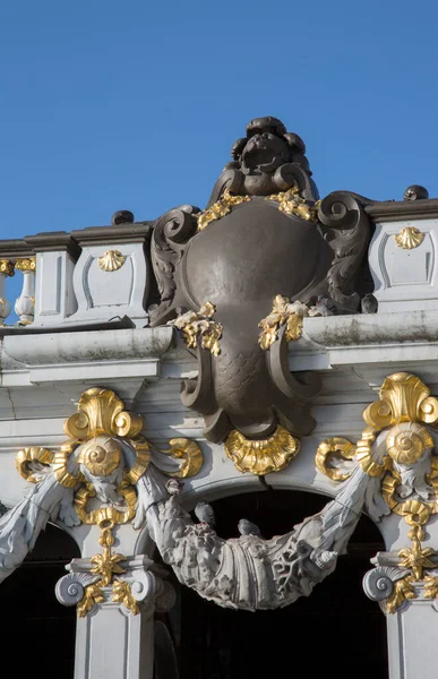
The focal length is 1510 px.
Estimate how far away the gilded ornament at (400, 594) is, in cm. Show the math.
Edges: (411, 574), (387, 613)
Actual size: about 39.1 cm
Apparent size = sqrt((411 - 387)^2 + (613 - 574)^2) = 46 px
Distance = focal length * actual size / apparent size = 1510 * 39.1 / 46 = 1283.5 cm
